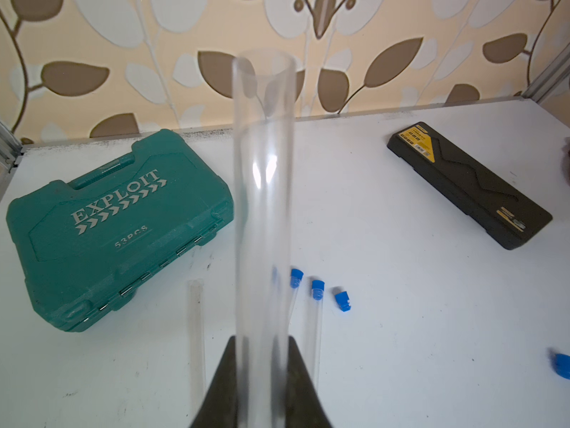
If you stretched a string from the spot at pixel column 389, row 331 straight to the spot at pixel column 364, row 45, how long would it be? Tell me briefly.
approx 0.46 m
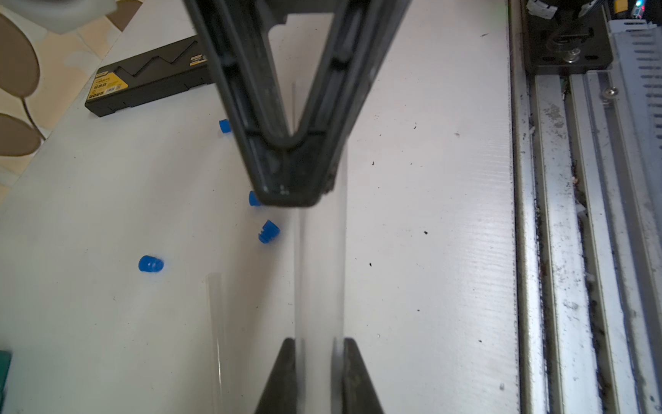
If you stretched a string from the spot at pixel column 195, row 123 straight to the spot at pixel column 73, row 0, how long would it be? Tell me briefly.
approx 0.29 m
